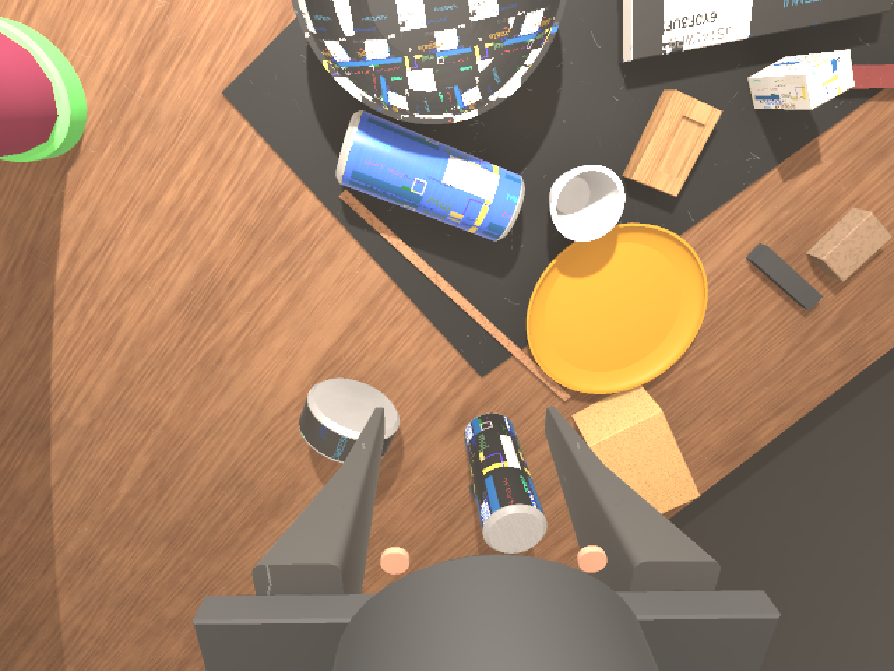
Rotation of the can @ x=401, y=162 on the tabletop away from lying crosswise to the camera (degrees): 21
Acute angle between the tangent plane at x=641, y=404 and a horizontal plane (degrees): 90
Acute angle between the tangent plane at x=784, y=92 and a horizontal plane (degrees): 90
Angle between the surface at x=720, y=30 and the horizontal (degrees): 0
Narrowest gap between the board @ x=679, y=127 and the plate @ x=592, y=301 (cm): 2.6
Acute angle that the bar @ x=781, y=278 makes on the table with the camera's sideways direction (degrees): 35
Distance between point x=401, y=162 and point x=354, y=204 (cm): 7.3
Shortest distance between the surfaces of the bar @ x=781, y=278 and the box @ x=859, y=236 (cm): 1.8
